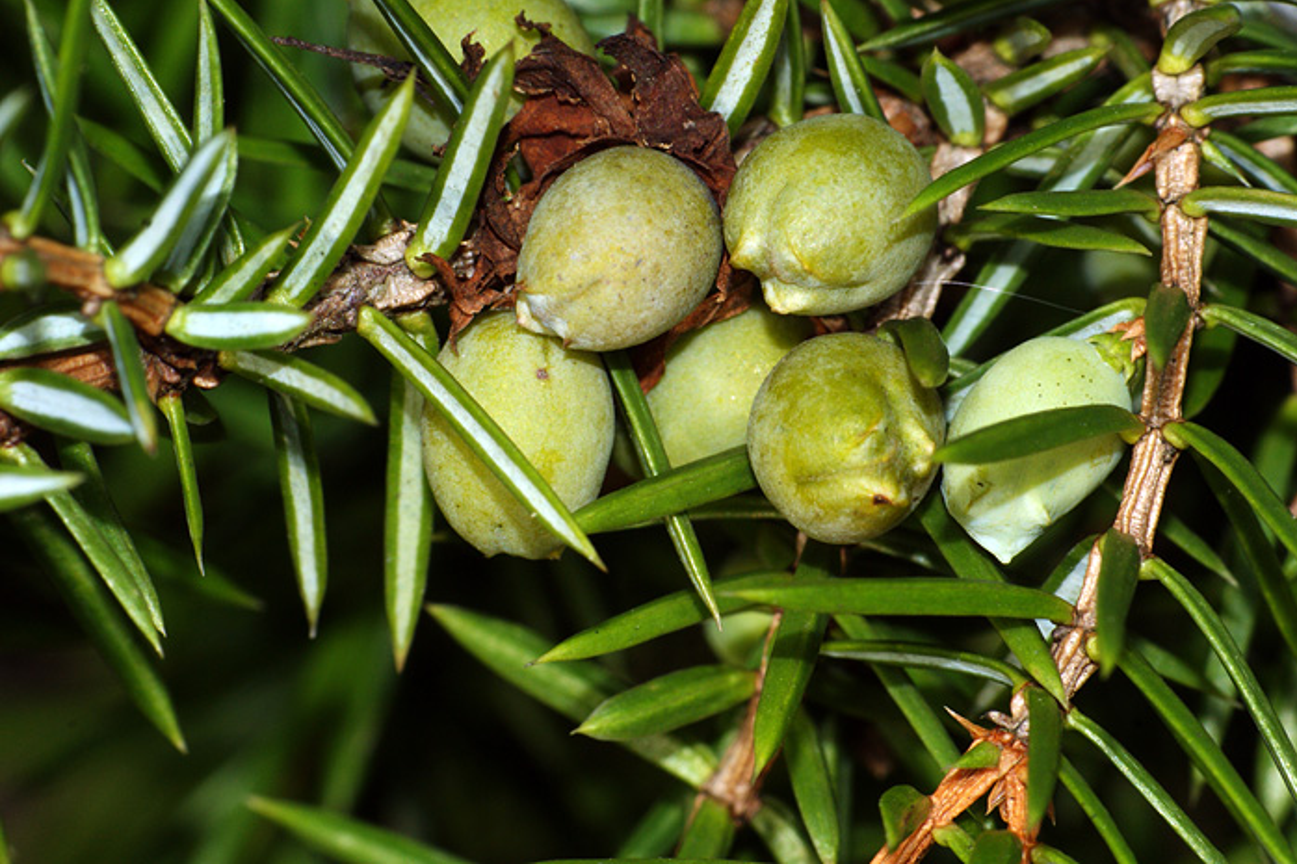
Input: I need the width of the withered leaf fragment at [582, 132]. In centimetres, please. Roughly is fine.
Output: 1 cm.
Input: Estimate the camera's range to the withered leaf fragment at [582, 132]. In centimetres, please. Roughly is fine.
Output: 6 cm.
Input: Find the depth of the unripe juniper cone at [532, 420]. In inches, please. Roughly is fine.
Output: 2 in.
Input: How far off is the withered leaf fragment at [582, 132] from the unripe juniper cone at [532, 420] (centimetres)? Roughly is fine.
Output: 1 cm.
